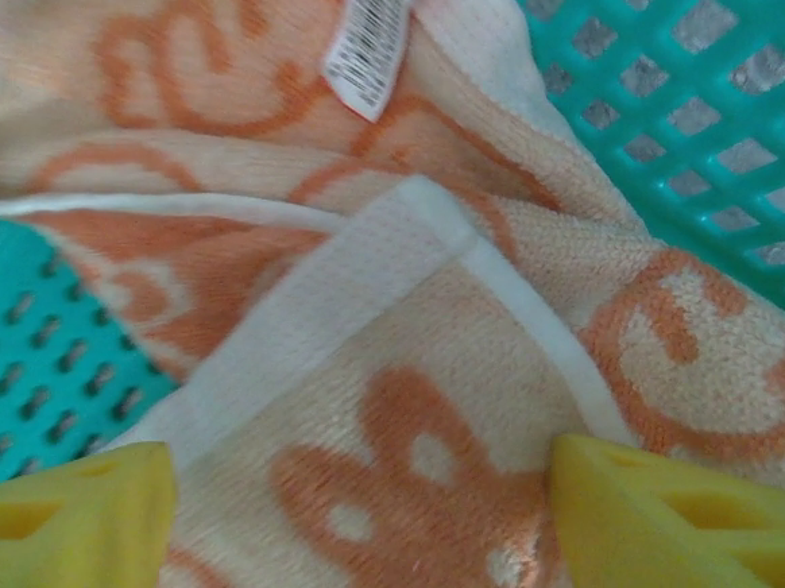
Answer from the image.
Operator: Could you check if the teal basket at pixel (x=677, y=62) is to the left or right of the label at pixel (x=374, y=28) in this image?
Options: right | left
Robot: right
Operator: Toward the teal basket at pixel (x=677, y=62), how far does the peach towel at pixel (x=394, y=386) need to go in each camera direction: left/right, up/down, forward/back?
Options: right 0.04 m, up 0.05 m, back 0.01 m | left 0.04 m, down 0.05 m, back 0.01 m | right 0.04 m, down 0.05 m, back 0.01 m | left 0.04 m, up 0.05 m, back 0.01 m
Robot: right 0.04 m, up 0.05 m, back 0.01 m
Operator: Does pushing the gripper 0.019 m ahead make its fingertips overshoot the label at pixel (x=374, y=28)?
Options: Yes | No
Robot: No
Operator: What's the vertical direction in the image for the gripper to retreat from the label at pixel (x=374, y=28)?
Options: down | up
Robot: down
